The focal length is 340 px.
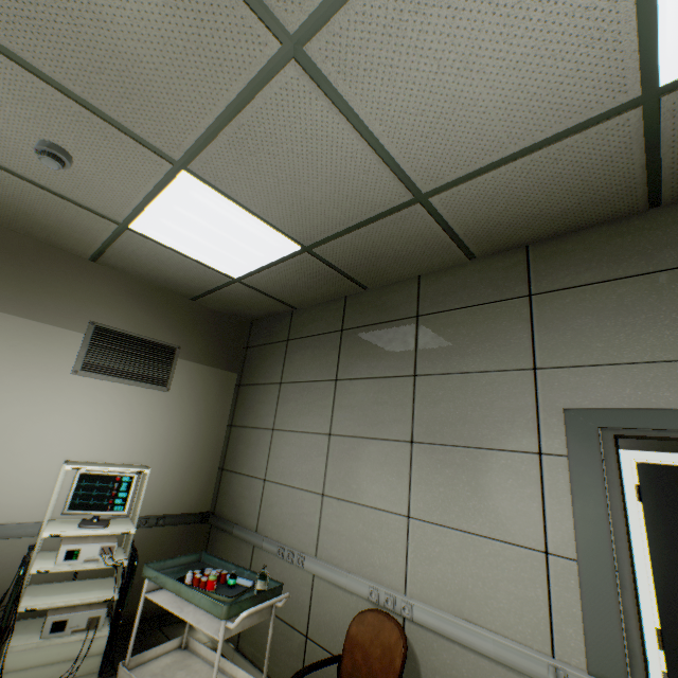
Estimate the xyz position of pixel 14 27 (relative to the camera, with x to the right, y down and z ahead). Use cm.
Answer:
(-129, -124, 135)

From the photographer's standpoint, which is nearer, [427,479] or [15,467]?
[427,479]

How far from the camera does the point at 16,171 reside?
2.15 meters

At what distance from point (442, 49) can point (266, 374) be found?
325 centimetres

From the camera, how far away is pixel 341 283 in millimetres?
3135

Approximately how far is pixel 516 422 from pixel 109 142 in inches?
110

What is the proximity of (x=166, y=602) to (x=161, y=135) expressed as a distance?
2915 millimetres

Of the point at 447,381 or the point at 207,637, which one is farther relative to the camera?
the point at 207,637

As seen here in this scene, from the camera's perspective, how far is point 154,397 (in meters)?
3.55

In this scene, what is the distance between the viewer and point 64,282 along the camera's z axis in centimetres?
311

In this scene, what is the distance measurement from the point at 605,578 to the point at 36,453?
3963 millimetres

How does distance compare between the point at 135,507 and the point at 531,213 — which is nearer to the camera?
the point at 531,213

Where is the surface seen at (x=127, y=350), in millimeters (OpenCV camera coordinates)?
(-2130, 112, 3416)

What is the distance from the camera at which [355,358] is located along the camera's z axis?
9.99 ft

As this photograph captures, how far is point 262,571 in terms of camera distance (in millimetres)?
3027

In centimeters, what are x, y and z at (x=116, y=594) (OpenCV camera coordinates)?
(-161, 185, 245)

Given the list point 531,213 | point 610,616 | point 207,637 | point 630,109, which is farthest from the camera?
point 207,637

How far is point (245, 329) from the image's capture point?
4.48 metres

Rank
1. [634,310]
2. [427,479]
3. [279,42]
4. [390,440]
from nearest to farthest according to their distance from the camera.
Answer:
[279,42]
[634,310]
[427,479]
[390,440]

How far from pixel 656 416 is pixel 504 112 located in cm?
158

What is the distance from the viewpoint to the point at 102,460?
3.15 m

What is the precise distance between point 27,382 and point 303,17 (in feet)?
10.9

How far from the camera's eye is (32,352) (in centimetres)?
289
